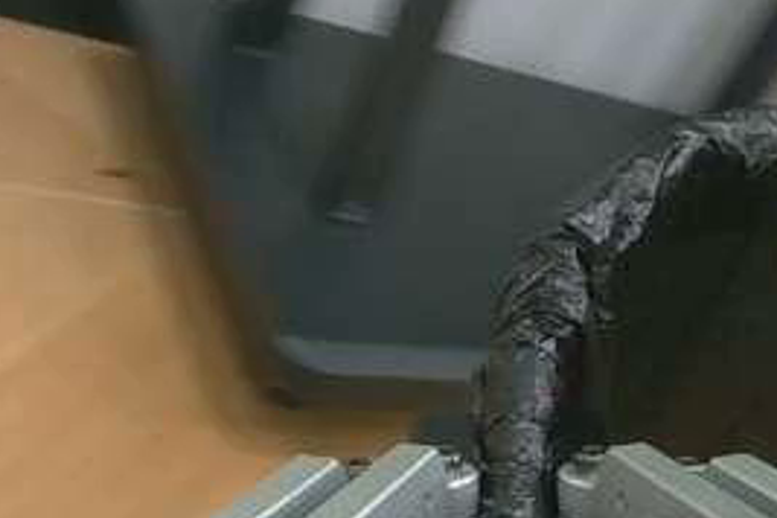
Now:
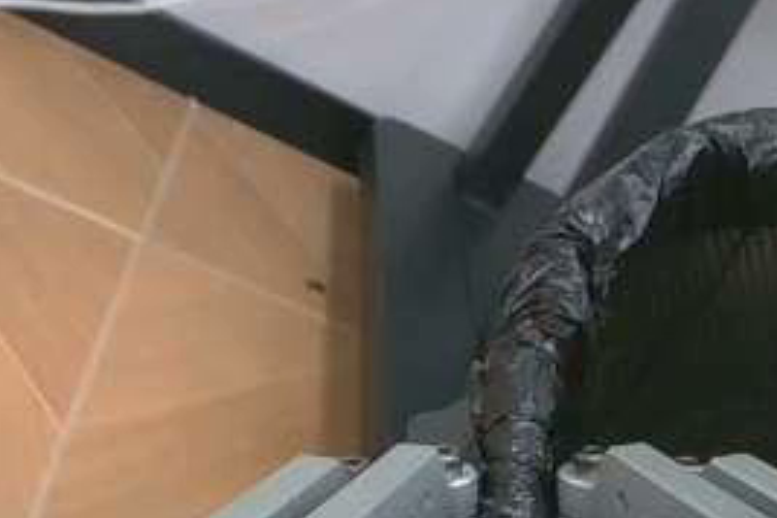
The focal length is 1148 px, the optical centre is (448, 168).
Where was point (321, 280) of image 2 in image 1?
[116, 165]
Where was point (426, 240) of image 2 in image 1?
[223, 104]
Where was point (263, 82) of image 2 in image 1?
out of view
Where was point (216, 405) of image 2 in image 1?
[65, 328]
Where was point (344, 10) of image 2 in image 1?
out of view
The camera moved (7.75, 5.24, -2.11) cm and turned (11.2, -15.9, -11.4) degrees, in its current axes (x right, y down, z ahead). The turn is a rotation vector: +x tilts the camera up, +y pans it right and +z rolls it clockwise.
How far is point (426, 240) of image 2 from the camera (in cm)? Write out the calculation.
In image 1: (223, 104)
Lens distortion: small
Without the rotation = (223, 104) rotated by (-11.2, 15.9, 11.4) degrees = (538, 317)
Disparity in x = 538 - 426 = 112 px
Pixels from centre = 538 - 448 = 90 px
Depth = (focal length * move right - pixels from centre * move ahead) / disparity = (1148 * 7.75 - 90 * (-2.11)) / 112 = (8897 - (-189.9)) / 112 = 9086.9 / 112 = 81.1 cm
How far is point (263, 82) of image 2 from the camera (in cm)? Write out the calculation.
In image 1: out of view, so can't triangulate
Estimated depth ≈ 99.1 cm
